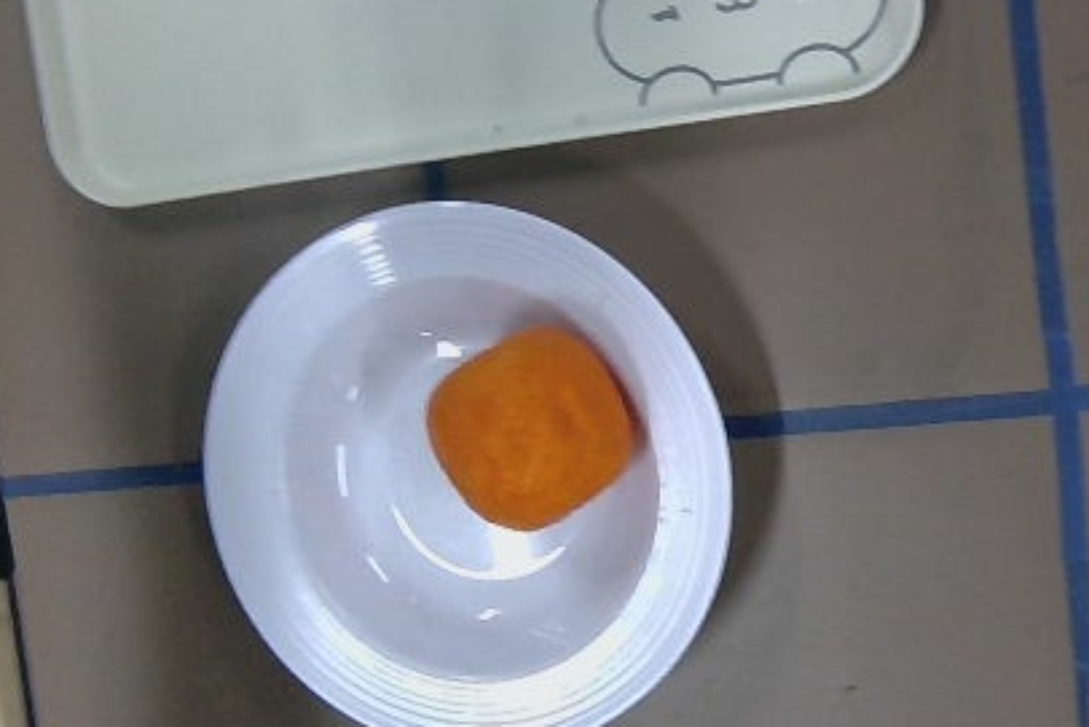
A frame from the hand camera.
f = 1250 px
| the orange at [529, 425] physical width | 0.070 m. |
